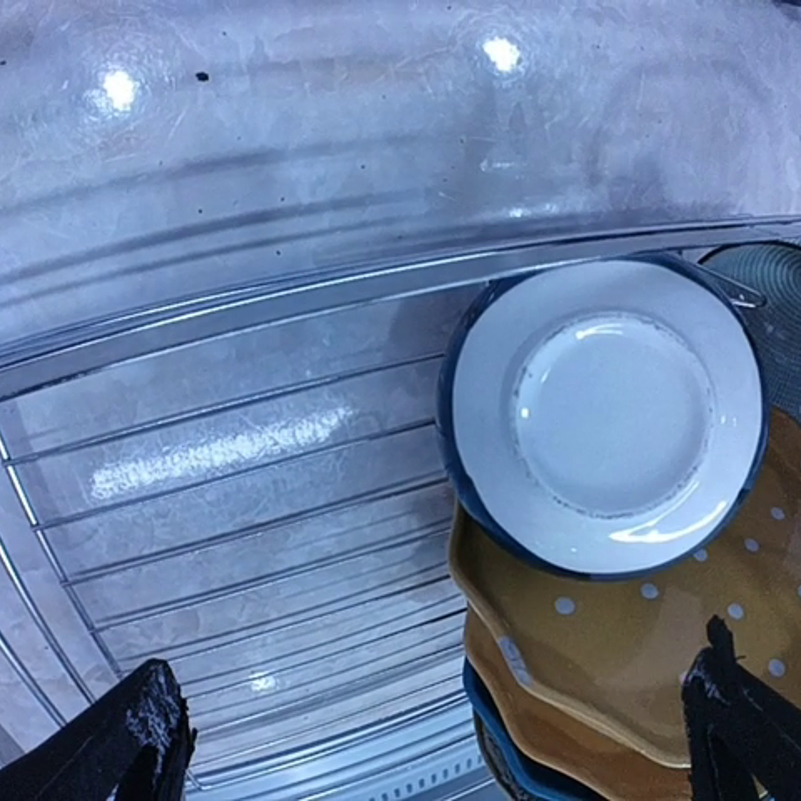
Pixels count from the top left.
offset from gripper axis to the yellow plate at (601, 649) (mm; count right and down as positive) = 56, 60
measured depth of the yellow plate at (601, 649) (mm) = 172
